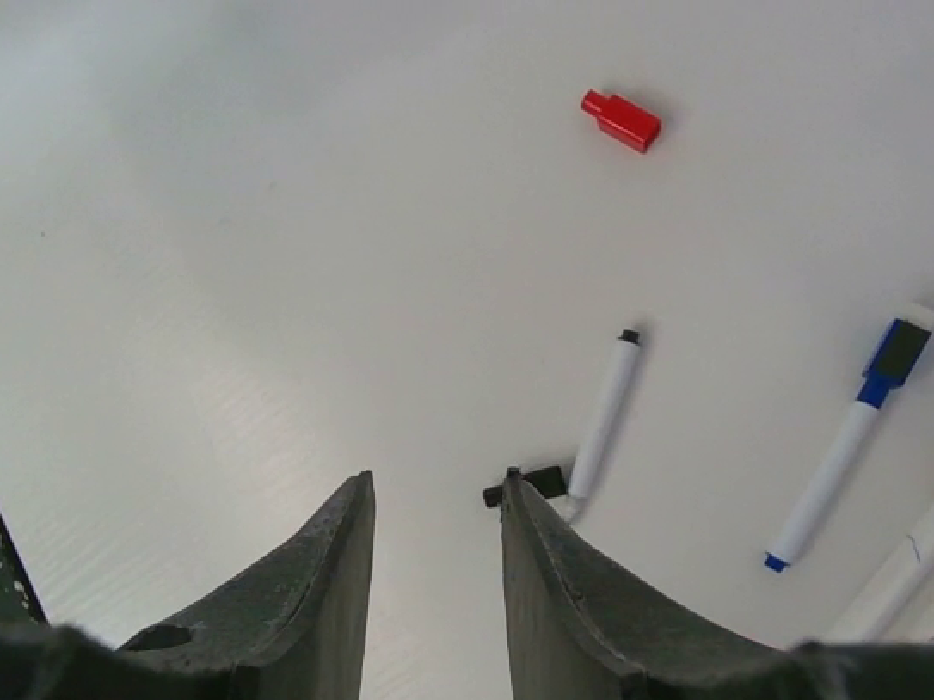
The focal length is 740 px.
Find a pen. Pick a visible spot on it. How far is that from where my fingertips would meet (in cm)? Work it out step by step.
Where the fingertips would meet: pixel (436, 497), depth ~ 14.9 cm
Pen: pixel (907, 334), depth ~ 26.8 cm
Ahead = object depth - fingertip depth = 26.8 - 14.9 = 11.9 cm
Right of the fingertips ~ 17.0 cm
Down from the fingertips ~ -4.5 cm
Straight-line distance = sqrt(ahead**2 + right**2 + down**2) = sqrt(11.9**2 + 17.0**2 + (-4.5)**2) = 21.2 cm
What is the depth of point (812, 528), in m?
0.283
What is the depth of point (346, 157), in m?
0.357
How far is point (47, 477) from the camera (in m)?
0.398
